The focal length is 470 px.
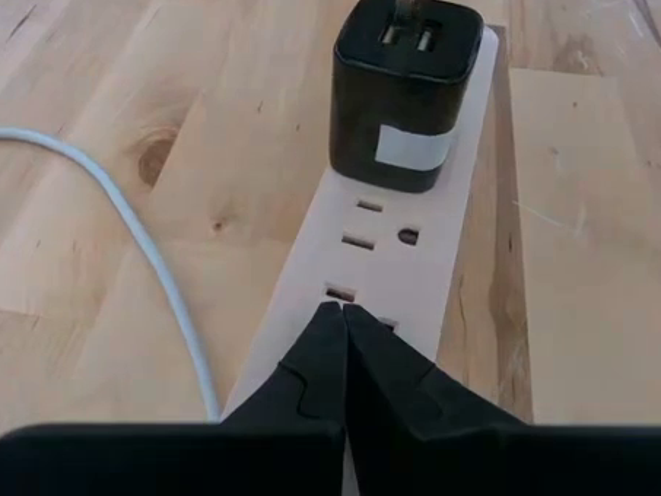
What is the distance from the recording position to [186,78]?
0.631 ft

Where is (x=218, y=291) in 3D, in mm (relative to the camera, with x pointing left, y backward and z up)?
(31, -129, -12)

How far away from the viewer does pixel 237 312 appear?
0.126 metres

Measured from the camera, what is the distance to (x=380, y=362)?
77 millimetres

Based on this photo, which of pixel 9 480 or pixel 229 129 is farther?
pixel 229 129

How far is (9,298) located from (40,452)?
0.424 feet

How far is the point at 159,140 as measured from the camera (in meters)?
0.173

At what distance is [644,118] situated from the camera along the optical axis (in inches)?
7.47

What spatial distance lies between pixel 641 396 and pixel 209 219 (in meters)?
0.128

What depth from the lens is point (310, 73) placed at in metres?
0.197

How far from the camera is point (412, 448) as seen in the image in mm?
59

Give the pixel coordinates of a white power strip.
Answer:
(397, 232)

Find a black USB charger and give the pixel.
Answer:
(404,83)

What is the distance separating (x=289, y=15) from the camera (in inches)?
8.59

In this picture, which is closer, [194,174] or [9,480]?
[9,480]

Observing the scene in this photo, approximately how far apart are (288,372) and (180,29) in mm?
190

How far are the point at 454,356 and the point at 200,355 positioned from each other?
6.3 centimetres

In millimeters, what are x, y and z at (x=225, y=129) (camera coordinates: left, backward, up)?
(40, -178, 45)

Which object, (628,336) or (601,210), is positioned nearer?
(628,336)
